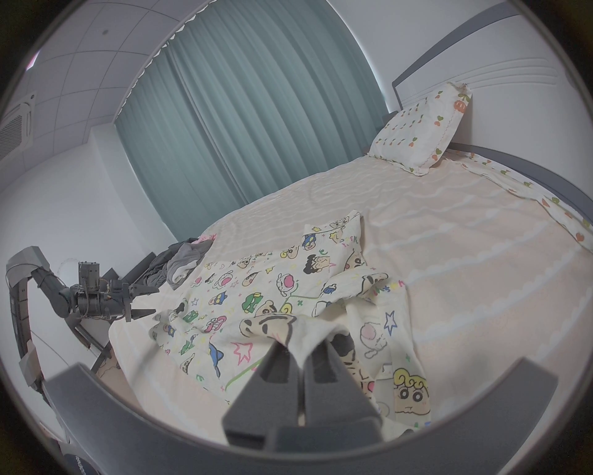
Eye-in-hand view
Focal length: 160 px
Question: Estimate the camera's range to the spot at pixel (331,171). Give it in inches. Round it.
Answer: 41 inches

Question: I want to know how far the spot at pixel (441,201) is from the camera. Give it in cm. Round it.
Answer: 27 centimetres

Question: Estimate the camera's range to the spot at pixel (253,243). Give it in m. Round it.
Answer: 0.55 metres

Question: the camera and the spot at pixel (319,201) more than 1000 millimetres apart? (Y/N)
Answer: N

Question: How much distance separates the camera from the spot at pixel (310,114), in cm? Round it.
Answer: 121 centimetres

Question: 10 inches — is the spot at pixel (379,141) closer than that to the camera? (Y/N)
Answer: N

